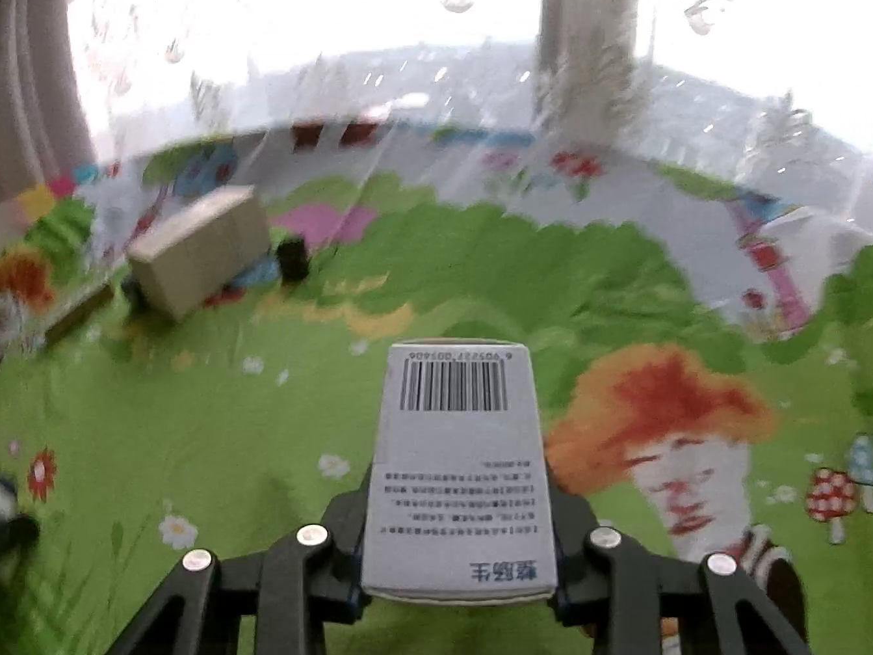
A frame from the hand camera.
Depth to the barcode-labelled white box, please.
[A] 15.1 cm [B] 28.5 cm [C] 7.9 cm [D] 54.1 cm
C

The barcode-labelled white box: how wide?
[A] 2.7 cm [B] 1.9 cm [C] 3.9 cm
C

